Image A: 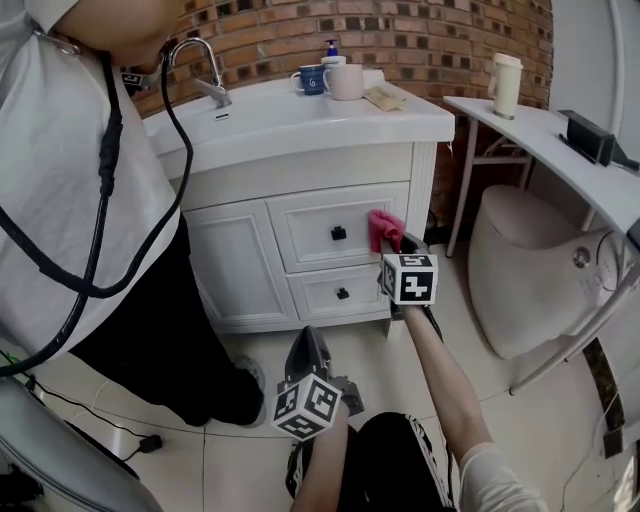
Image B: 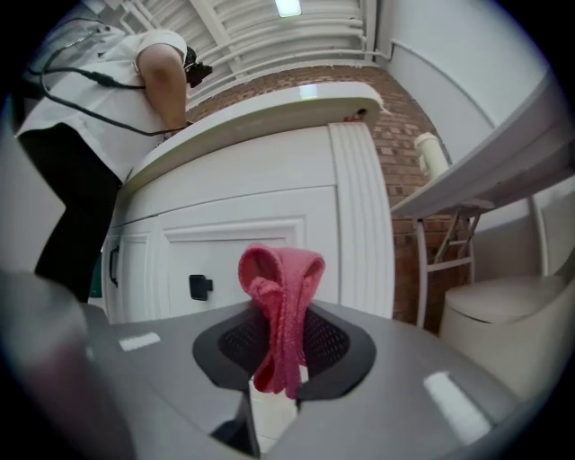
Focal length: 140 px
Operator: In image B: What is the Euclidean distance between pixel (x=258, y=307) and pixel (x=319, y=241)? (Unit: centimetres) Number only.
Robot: 7.5
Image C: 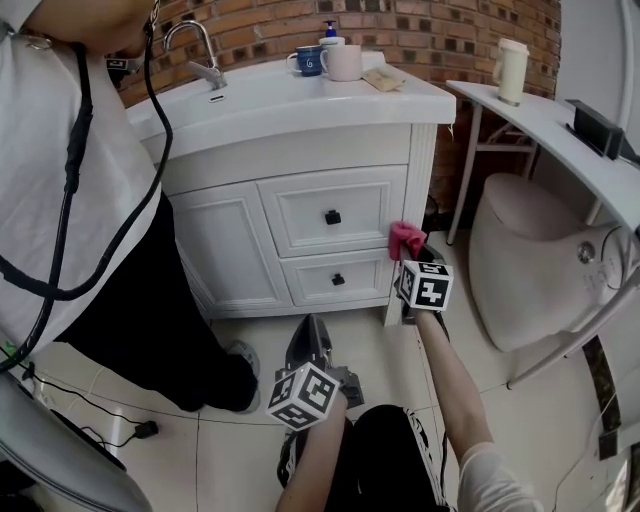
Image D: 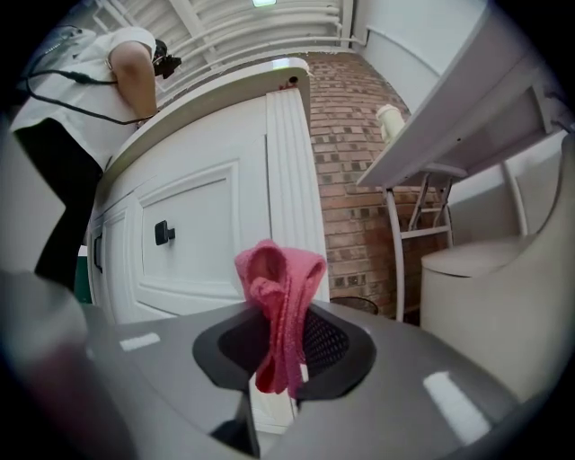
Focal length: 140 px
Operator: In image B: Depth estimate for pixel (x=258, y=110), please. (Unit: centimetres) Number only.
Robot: 13.1
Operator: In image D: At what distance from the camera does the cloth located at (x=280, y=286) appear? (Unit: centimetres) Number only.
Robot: 8.4
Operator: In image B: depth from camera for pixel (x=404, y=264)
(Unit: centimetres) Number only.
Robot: 49.1
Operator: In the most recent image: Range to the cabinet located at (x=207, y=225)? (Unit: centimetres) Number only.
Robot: 14.6
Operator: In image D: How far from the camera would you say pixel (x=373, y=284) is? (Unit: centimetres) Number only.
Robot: 54.3
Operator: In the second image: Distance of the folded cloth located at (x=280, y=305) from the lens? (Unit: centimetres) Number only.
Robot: 8.3
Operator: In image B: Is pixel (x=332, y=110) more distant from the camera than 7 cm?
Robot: yes
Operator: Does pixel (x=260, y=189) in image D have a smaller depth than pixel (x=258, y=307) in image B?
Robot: no
